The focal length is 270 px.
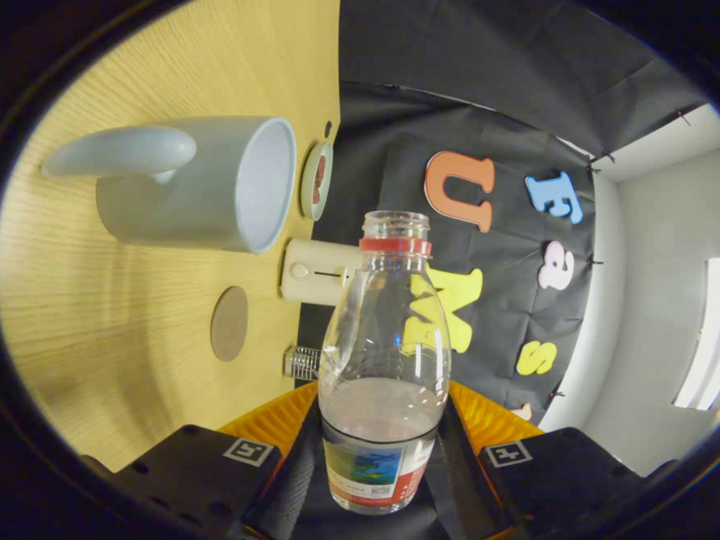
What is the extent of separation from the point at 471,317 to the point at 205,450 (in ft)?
3.266

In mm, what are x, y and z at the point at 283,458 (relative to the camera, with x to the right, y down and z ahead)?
(-28, 73, 66)

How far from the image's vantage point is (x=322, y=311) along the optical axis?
82.1 centimetres

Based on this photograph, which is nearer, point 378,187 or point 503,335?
point 378,187

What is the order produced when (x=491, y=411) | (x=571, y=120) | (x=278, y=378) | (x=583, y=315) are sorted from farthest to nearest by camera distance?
(x=583, y=315)
(x=571, y=120)
(x=278, y=378)
(x=491, y=411)

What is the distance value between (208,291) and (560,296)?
1343 millimetres

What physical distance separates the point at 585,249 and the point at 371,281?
1459 mm

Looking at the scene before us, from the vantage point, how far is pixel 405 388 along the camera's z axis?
3.69 inches

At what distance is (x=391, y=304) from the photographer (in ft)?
0.335

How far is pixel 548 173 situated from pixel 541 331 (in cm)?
85.7

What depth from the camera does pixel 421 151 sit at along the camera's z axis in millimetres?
840

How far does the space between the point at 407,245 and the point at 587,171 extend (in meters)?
1.643

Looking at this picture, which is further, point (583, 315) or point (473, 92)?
point (583, 315)

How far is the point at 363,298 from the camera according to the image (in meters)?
0.106

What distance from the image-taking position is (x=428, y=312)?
0.336 feet

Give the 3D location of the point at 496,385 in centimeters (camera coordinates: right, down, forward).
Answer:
(60.4, 59.5, 97.8)

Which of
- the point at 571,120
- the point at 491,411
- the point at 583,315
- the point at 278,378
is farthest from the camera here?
the point at 583,315

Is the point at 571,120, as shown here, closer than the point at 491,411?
No

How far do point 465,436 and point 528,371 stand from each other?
1295 mm

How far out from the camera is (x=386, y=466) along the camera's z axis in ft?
0.293

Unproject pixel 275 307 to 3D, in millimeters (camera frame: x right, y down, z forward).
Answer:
(-166, 82, 500)

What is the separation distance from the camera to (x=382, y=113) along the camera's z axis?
2.663ft

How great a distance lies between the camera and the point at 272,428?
86 millimetres
